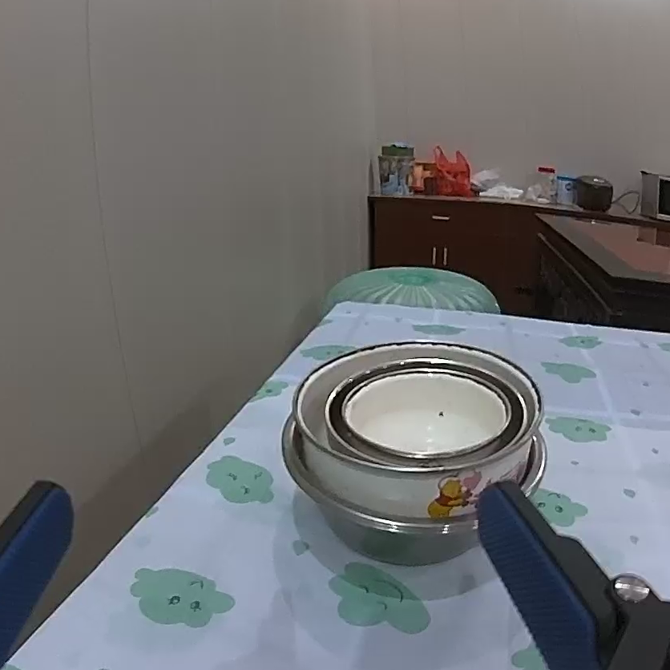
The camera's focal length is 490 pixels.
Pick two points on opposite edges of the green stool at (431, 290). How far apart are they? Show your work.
Real span ≈ 48.2 cm
Edges: (329, 291), (489, 290)
Span in the image = √((489 − 329)² + (291 − 290)²) = 160 px
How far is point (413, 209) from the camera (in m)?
2.62
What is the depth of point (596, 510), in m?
0.29
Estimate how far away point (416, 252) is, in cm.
269.0
